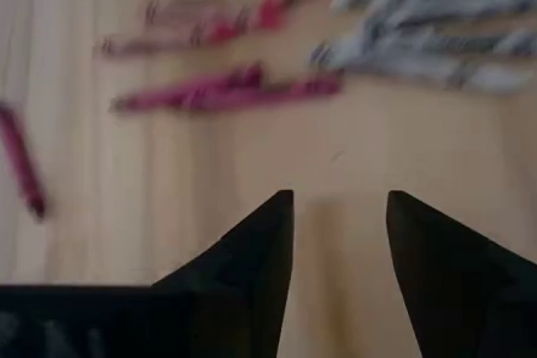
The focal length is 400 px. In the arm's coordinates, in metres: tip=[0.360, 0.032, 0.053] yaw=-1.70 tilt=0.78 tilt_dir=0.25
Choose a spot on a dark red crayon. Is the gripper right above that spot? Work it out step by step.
Dark red crayon: at (6, 121)
Spot straight below the gripper: (379, 234)
Gap right in the image: about -0.218 m
Gap up in the image: about 0.074 m
Image right, in the arm's axes = (cos(yaw), sin(yaw)) = (cos(-1.70), sin(-1.70)) = (-0.129, -0.992)
Image up, in the arm's axes = (-sin(yaw), cos(yaw)) = (0.992, -0.129)
Move = gap right * image right + gap up * image up = -0.218 * (-0.129, -0.992) + 0.074 * (0.992, -0.129) = (0.102, 0.207) m
Goal = tip + move = (0.360, 0.032) + (0.102, 0.207) = (0.462, 0.239) m
Length of the move = sqrt(0.102^2 + 0.207^2) = 0.231 m
Lined up (within 0.02 m)? 0.231 >= 0.02, so no
